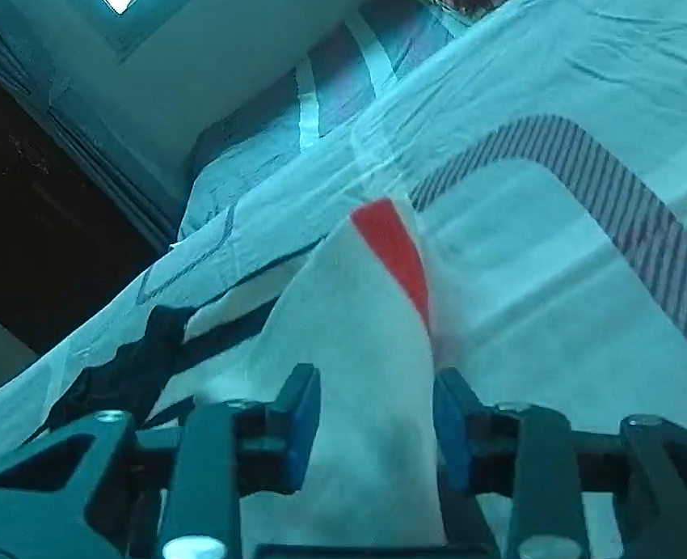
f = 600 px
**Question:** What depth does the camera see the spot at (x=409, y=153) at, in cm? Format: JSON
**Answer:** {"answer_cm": 34.9}

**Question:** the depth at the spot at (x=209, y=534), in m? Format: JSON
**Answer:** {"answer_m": 0.065}

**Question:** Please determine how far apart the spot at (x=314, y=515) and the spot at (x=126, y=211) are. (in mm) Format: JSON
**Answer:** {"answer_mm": 1873}

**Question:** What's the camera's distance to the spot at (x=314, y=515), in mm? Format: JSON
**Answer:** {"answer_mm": 173}

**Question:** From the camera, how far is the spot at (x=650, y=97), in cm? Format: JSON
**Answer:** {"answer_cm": 24.2}

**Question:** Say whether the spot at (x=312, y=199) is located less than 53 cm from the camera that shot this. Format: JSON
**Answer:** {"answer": true}

